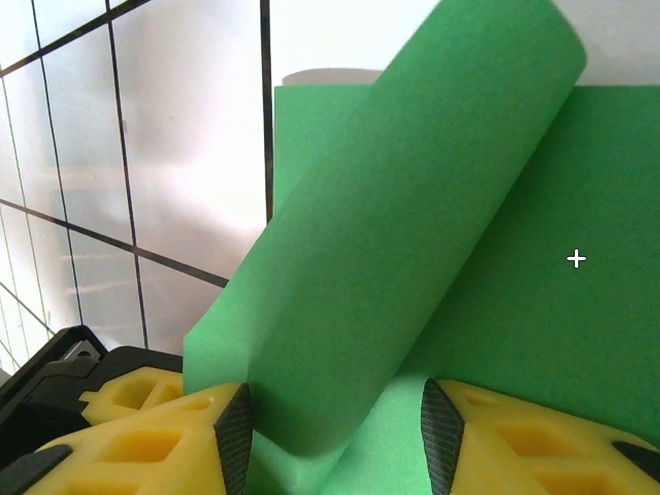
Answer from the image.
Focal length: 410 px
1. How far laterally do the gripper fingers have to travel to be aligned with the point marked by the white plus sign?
right: 0.040 m
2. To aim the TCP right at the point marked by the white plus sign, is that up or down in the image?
up
